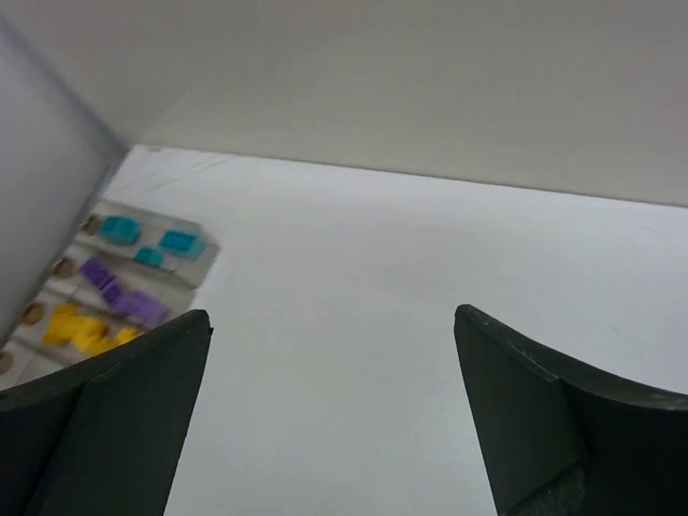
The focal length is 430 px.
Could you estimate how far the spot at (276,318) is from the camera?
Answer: 561 millimetres
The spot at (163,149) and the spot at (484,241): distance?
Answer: 596 millimetres
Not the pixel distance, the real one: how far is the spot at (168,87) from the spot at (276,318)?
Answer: 386 millimetres
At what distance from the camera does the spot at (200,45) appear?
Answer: 532 millimetres
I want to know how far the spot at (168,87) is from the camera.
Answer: 631 millimetres
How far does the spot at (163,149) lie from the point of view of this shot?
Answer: 782 millimetres
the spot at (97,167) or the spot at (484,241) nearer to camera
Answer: the spot at (484,241)
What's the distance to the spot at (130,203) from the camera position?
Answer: 740 millimetres
